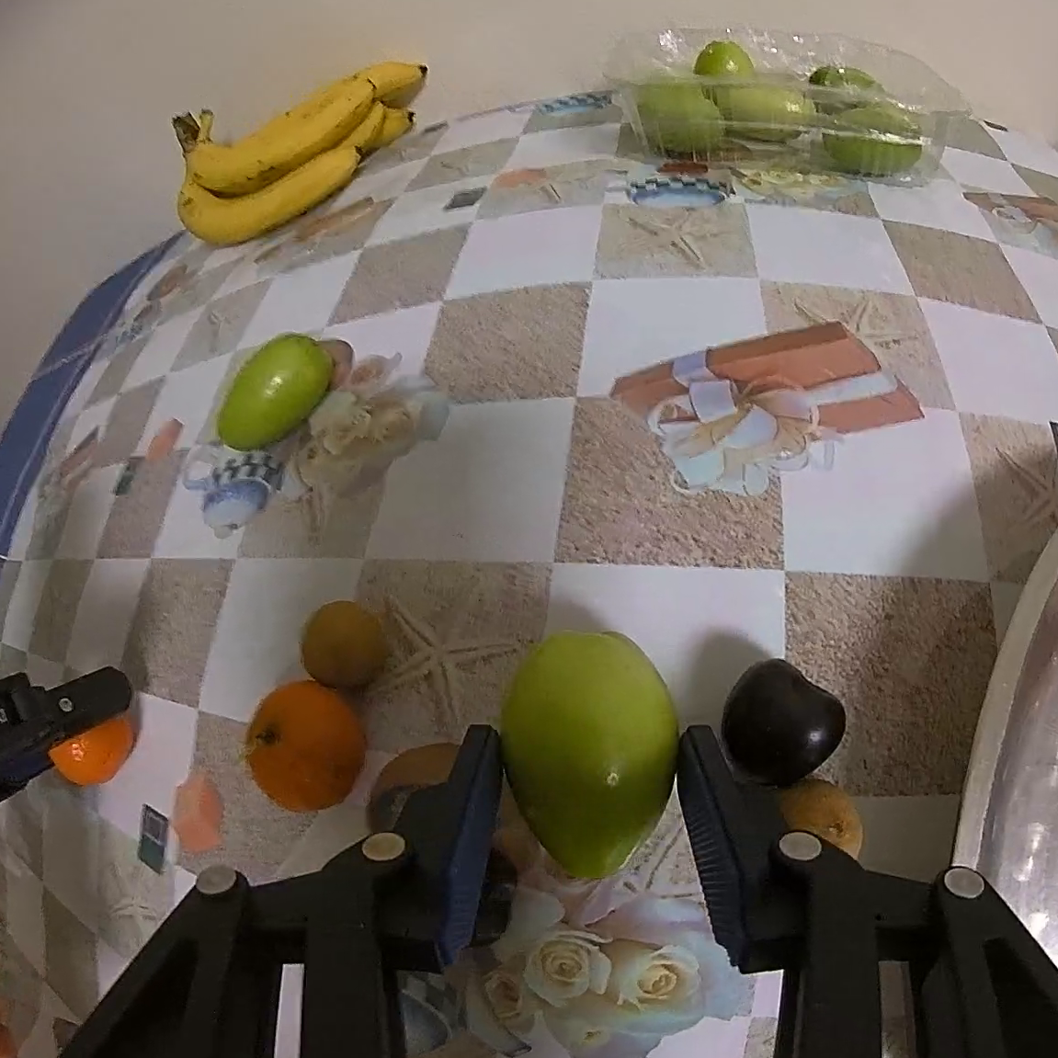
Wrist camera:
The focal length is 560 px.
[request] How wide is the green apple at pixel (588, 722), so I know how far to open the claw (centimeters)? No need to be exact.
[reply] Roughly 4 centimetres.
